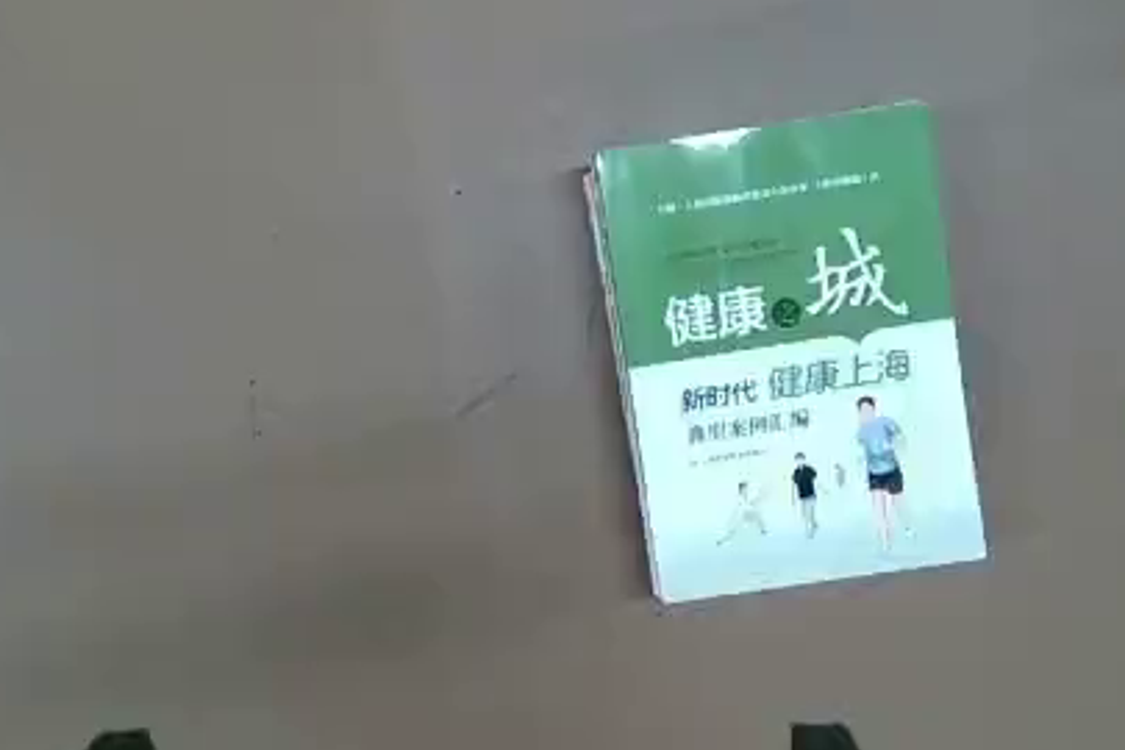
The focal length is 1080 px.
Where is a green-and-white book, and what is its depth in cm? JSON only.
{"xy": [790, 351], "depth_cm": 55.9}
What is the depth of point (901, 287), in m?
0.56
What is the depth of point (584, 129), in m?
0.59
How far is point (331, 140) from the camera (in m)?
0.59
